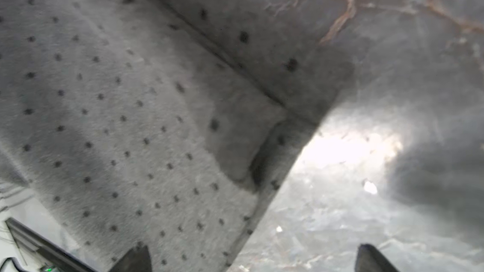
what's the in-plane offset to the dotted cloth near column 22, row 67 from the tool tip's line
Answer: 0.143 meters left / 0.025 meters up.
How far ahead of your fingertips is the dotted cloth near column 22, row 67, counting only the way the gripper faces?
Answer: 0.101 meters.
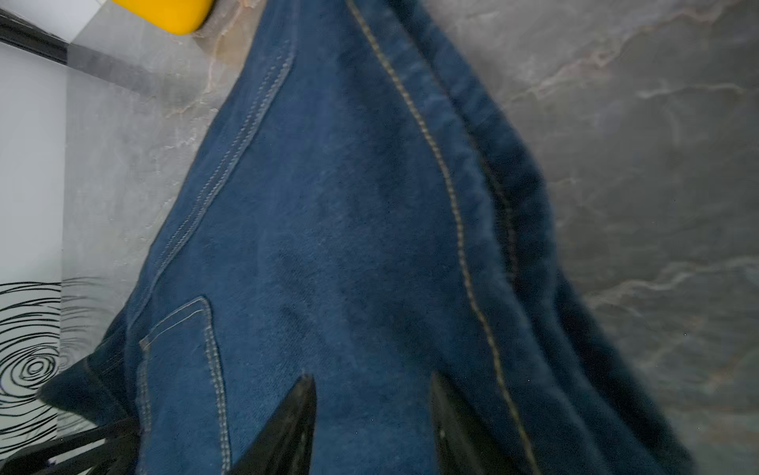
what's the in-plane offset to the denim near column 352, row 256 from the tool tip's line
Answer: 0.010 meters left / 0.029 meters up.
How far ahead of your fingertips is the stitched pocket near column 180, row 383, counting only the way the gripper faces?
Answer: 0.067 meters.
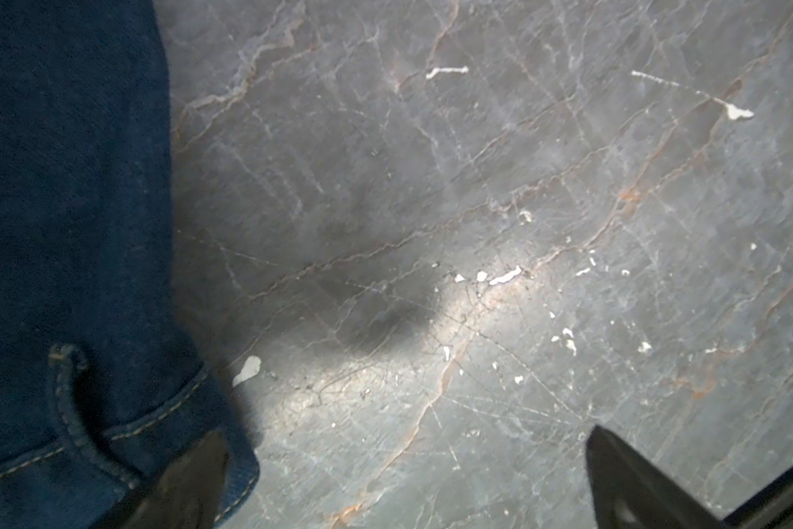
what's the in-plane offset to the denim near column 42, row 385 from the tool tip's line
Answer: 0.099 meters left / 0.006 meters up.
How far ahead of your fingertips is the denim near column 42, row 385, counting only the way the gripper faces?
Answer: 0.012 meters.
